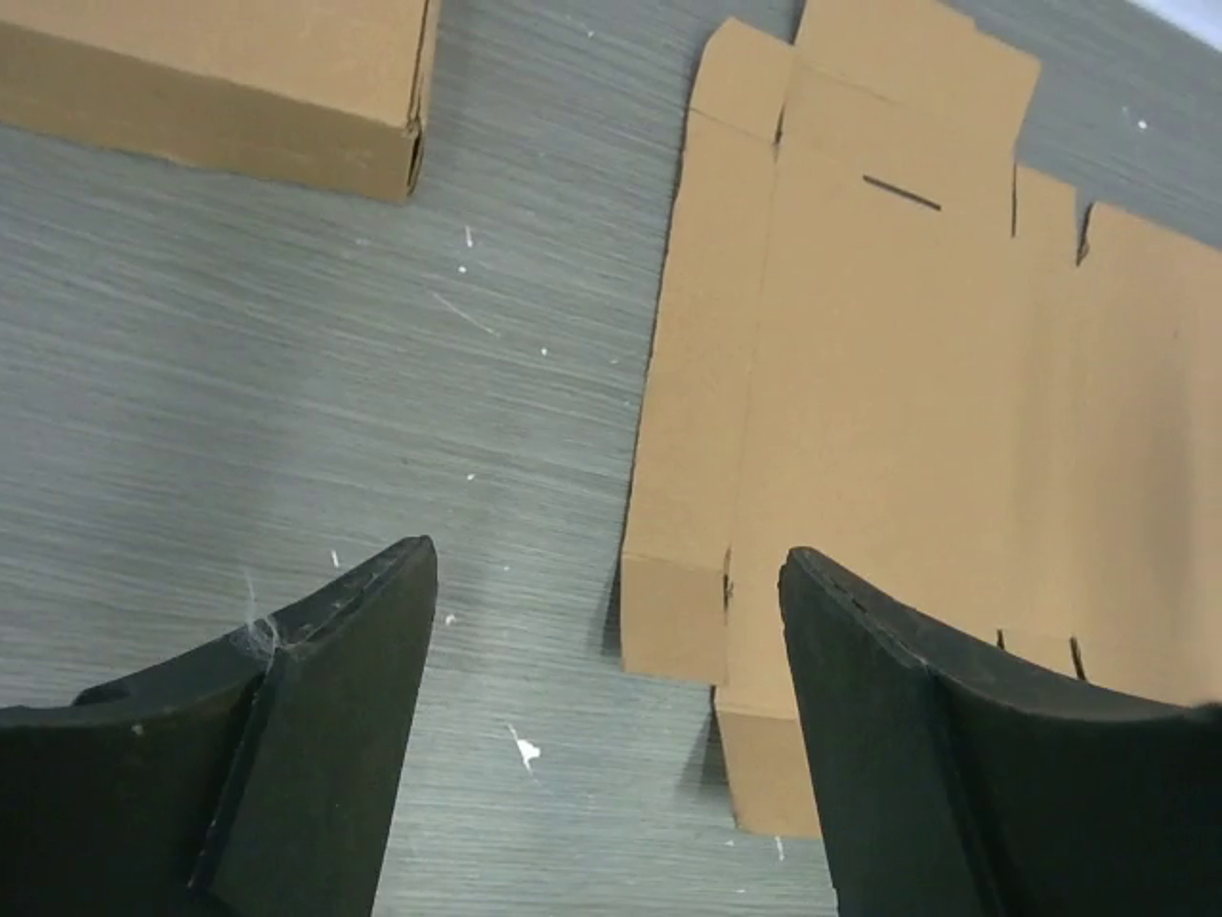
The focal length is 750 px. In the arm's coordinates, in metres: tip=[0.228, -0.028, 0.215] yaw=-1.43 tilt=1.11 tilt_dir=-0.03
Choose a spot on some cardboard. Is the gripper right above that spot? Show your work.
Cardboard: at (294, 90)
Going straight down, the gripper lands at: (452, 580)
Error right in the picture ~ -0.080 m
Error up in the picture ~ 0.183 m
Picture right, in the arm's axes = (cos(yaw), sin(yaw)) = (cos(-1.43), sin(-1.43)) = (0.140, -0.990)
Picture up, in the arm's axes = (-sin(yaw), cos(yaw)) = (0.990, 0.140)
Move = error right * picture right + error up * picture up = -0.080 * (0.140, -0.990) + 0.183 * (0.990, 0.140) = (0.170, 0.105) m
Goal = tip + move = (0.228, -0.028) + (0.170, 0.105) = (0.398, 0.077) m
Length of the move = sqrt(0.170**2 + 0.105**2) = 0.200 m
Lined up (within 0.02 m)? 0.200 >= 0.02, so no
